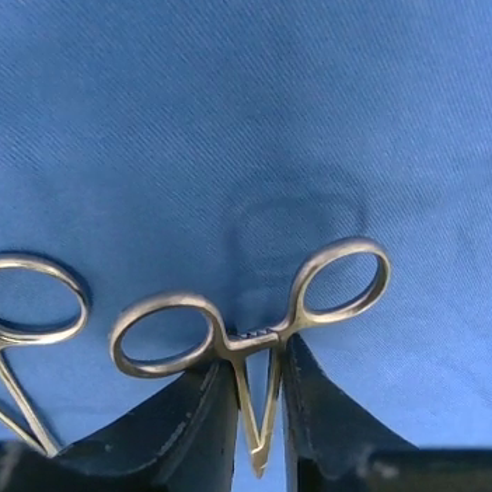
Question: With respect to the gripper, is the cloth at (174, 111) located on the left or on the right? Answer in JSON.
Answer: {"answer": "left"}

